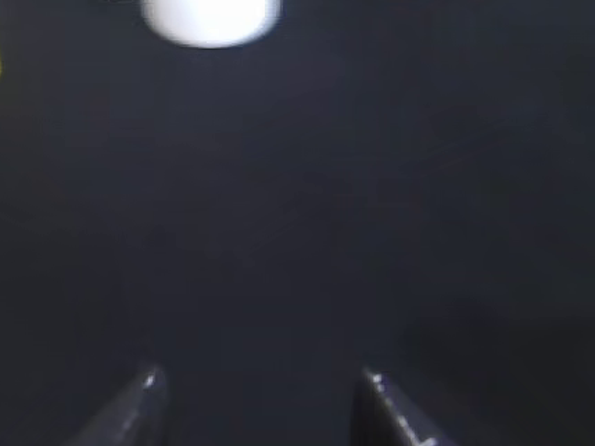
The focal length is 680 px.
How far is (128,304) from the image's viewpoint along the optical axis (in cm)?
32.3

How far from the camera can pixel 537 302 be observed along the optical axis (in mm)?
347

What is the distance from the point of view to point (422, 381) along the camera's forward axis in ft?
1.021

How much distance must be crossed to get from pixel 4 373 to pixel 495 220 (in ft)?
0.857

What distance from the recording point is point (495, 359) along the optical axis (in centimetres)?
32.3

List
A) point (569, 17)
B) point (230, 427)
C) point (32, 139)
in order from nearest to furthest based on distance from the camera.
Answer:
point (230, 427), point (32, 139), point (569, 17)

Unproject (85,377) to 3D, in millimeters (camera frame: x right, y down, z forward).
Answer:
(-94, 69, 295)

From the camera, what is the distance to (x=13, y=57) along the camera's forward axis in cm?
44.1

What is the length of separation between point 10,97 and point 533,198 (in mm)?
316

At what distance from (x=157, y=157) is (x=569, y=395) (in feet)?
0.801

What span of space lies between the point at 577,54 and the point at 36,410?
1.366 ft

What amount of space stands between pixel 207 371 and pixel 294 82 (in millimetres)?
218

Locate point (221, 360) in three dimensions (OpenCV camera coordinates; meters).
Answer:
(-0.035, 0.063, 0.308)

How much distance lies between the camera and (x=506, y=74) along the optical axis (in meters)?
0.471

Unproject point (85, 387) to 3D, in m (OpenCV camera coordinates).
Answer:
(-0.093, 0.072, 0.292)

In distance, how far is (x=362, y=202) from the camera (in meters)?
0.382

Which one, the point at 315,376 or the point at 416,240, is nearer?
the point at 315,376

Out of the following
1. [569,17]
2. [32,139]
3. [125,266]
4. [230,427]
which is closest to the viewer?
[230,427]

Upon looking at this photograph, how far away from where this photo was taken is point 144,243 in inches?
13.73

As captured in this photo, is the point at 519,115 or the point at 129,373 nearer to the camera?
the point at 129,373

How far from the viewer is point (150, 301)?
32.5cm

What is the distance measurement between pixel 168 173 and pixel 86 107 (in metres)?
0.078
